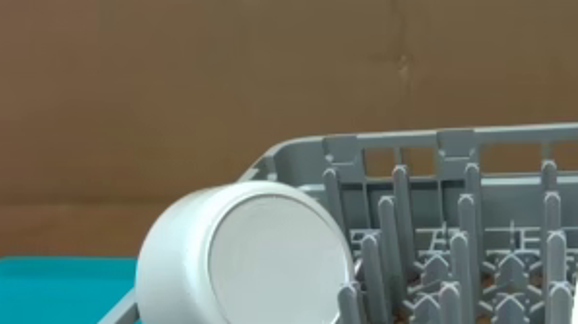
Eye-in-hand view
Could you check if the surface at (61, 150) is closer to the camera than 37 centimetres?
No.

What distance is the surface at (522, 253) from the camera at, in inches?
18.0 inches.

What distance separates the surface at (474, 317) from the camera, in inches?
15.9 inches.

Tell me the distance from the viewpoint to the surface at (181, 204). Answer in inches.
13.5 inches.

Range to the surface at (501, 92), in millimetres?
566 millimetres.

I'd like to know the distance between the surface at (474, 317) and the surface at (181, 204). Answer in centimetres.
20.6 centimetres.

